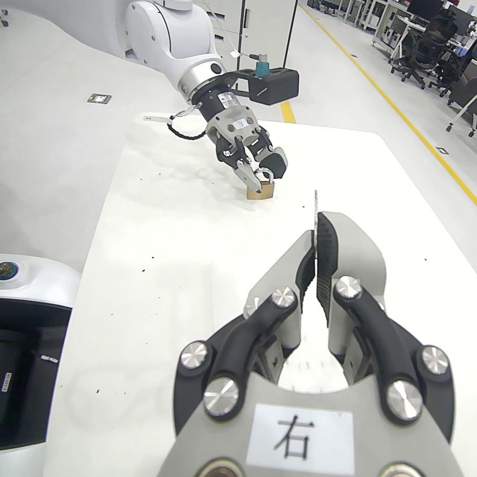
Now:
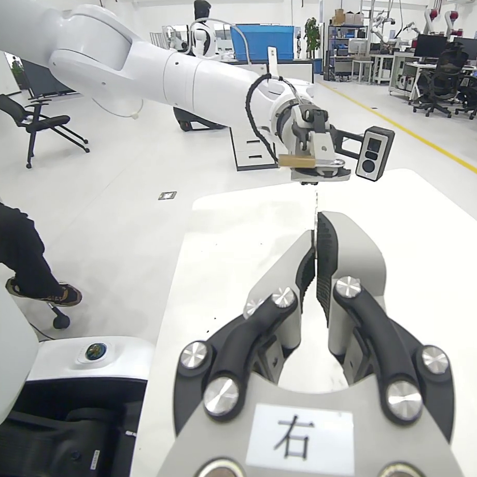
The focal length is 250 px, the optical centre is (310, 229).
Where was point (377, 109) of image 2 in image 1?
[356, 58]
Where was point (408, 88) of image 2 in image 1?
[392, 44]
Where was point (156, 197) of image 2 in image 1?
[86, 98]
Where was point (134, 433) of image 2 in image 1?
[53, 359]
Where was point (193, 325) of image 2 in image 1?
[128, 263]
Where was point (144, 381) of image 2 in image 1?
[68, 309]
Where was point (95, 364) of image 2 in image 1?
[6, 284]
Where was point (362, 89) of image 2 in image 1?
[346, 30]
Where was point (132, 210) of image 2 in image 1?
[57, 108]
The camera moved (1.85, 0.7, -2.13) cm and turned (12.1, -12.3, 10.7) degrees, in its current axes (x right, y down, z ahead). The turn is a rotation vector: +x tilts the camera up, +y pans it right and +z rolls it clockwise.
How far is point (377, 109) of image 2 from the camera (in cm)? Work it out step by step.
Match in image 1: (356, 58)
Lens distortion: small
Corrected for the turn = (356, 58) rotated by (-12.1, 12.3, -10.7) degrees = (379, 111)
Shift in x = 379 - 377 = 2 px, too small to triangulate
Depth by eye ≈ 430.4 cm
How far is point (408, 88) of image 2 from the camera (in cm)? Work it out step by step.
Match in image 1: (392, 44)
Lens distortion: too large to triangulate
Depth by eye ≈ 482.1 cm
